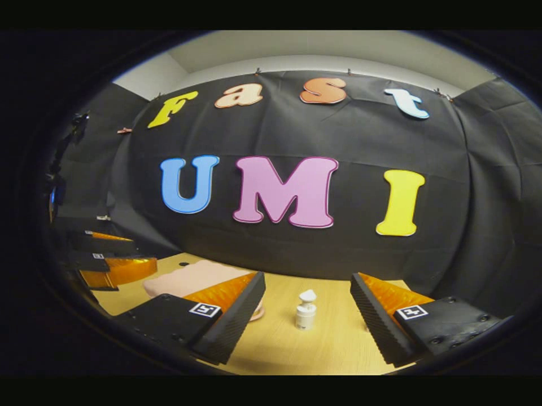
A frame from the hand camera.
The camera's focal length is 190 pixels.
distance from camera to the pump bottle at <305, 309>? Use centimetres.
~30.2 centimetres
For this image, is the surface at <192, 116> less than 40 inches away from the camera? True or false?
true
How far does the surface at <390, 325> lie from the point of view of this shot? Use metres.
~0.052 metres
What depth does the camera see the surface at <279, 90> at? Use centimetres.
~62.7 centimetres
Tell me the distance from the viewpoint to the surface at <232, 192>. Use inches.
~25.6 inches
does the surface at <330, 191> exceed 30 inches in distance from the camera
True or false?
false
